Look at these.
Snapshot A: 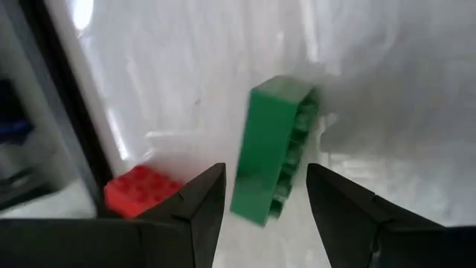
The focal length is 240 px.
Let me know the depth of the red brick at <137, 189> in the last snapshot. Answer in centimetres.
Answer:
Around 16.9 cm
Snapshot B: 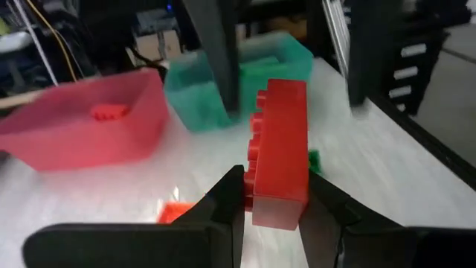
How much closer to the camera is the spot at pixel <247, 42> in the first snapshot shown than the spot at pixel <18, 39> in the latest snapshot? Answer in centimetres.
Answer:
127.0 cm
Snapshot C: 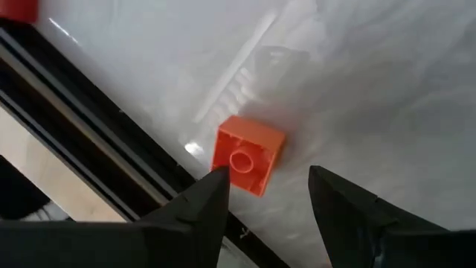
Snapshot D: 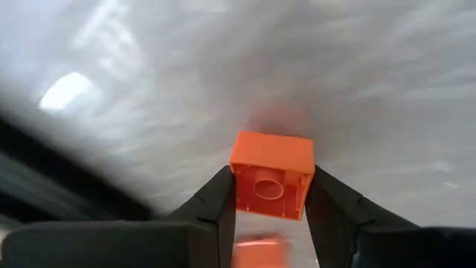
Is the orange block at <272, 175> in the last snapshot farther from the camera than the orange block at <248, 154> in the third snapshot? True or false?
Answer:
False
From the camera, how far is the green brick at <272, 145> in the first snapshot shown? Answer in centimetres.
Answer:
Around 9.7 cm
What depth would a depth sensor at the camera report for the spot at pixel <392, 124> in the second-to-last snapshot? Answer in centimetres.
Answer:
Around 11.6 cm
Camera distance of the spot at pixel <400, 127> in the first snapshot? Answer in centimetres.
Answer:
Around 10.3 cm
